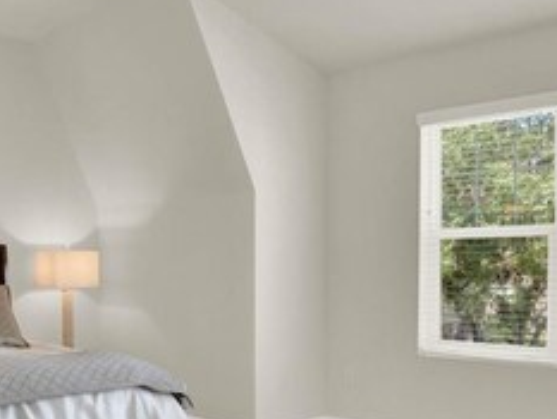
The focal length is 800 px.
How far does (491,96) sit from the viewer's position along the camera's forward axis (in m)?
4.58

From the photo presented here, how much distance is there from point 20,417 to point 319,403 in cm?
235

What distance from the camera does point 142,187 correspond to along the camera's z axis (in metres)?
5.55

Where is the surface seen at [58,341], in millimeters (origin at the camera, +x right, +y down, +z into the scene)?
(-1626, 974, 5782)

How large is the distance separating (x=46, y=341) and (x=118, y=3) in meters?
2.47

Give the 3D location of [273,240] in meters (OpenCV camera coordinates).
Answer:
(-0.04, 0.20, 4.94)

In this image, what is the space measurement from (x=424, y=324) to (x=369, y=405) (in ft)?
2.15

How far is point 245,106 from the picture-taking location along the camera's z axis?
4774 mm

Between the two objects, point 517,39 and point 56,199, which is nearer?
point 517,39

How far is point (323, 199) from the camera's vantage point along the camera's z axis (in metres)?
5.36

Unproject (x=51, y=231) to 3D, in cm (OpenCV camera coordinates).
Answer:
(-168, 16, 581)

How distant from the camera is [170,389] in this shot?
3.85 m

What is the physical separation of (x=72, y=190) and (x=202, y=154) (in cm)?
141

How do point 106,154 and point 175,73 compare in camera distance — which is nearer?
point 175,73

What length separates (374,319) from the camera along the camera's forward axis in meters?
5.05

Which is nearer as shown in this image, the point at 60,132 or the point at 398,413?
the point at 398,413

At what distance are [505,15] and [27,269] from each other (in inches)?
142

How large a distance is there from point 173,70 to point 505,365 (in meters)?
2.55

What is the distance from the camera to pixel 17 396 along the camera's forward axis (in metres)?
3.34

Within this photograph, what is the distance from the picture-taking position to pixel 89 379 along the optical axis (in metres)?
3.57

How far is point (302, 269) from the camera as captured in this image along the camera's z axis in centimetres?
515
